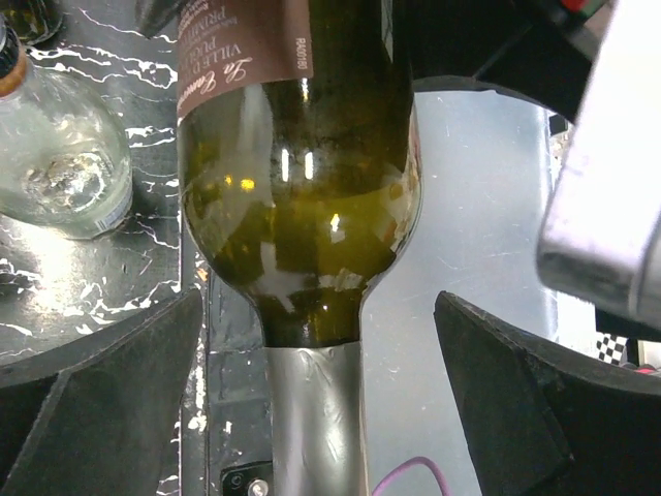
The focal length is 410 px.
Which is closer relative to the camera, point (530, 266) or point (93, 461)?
point (93, 461)

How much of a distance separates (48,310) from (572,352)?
38.0 centimetres

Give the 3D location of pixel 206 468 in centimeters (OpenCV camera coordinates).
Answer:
(-11.2, 20.8, 38.4)

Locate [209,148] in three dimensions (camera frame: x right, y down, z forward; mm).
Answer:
(-31, -28, 108)

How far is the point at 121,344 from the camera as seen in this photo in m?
0.091

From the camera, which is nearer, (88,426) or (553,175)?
(88,426)

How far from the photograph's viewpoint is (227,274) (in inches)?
4.57

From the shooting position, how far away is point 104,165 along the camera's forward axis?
23.3 centimetres

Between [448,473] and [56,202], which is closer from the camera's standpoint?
[56,202]

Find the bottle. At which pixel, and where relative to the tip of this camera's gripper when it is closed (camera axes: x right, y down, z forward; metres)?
[300,207], offset (-0.004, -0.029, -0.048)

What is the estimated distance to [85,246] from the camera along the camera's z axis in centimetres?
35.1

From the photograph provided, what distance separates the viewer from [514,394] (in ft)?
0.291

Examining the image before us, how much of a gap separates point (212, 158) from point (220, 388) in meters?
0.334

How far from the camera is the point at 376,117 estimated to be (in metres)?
0.106

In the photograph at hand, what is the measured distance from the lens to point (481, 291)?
538mm

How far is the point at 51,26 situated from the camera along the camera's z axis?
33.7 centimetres

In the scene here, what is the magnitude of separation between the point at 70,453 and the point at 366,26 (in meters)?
0.117

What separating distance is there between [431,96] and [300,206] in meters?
0.483
